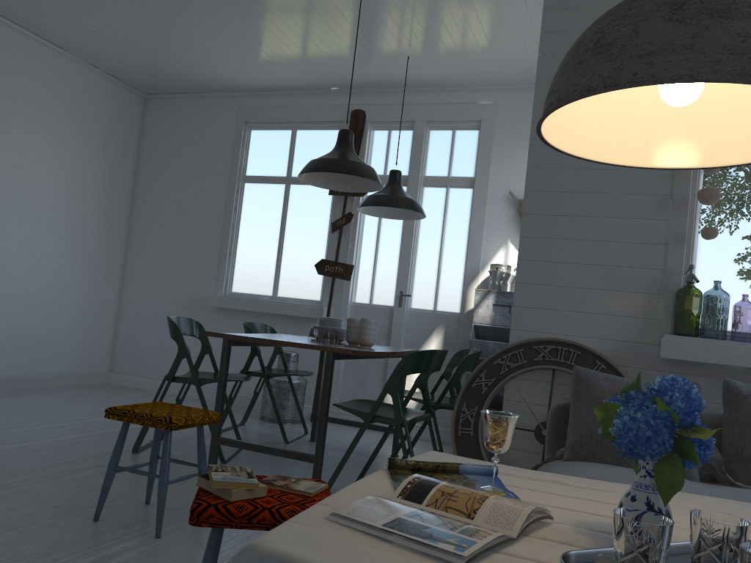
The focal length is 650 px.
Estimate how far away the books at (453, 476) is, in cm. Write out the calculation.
Edges: (388, 458), (518, 497)
Actual size ≈ 34.7 cm
Size in pixels = √((518 − 388)² + (497 − 458)²) = 136 px
Distance from the camera = focal length × actual size ÷ size in pixels = 650 × 34.7 ÷ 136 = 165.8 cm
